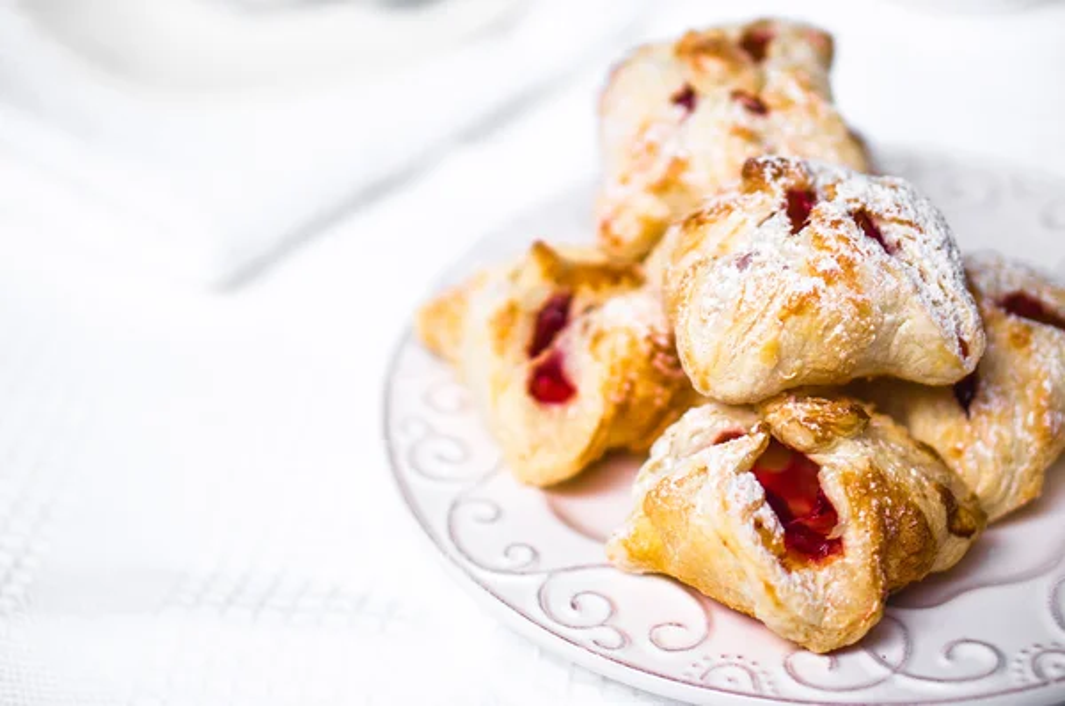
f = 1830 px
<question>Who's closer to the camera, pixel (804, 245) or pixel (268, 575)?</question>
<answer>pixel (804, 245)</answer>
<question>Could you estimate how far the red jam filling @ (799, 502) is from the camera? Roughly is fine.</question>
<answer>37cm</answer>
<question>Does the puff pastry @ (796, 515) fall at a range of less than 30cm from the camera?</question>
<answer>no</answer>
<question>What's the 3D distance pixel (804, 245) to the red jam filling @ (799, 502)? Roughly is fine.</question>
<answer>5cm</answer>
<question>How much distance separates the camera from pixel (1046, 515)? Roughly is fine.</question>
<answer>38cm</answer>
<question>Camera distance of pixel (670, 199)? Roughly is fine.</question>
<answer>42cm</answer>
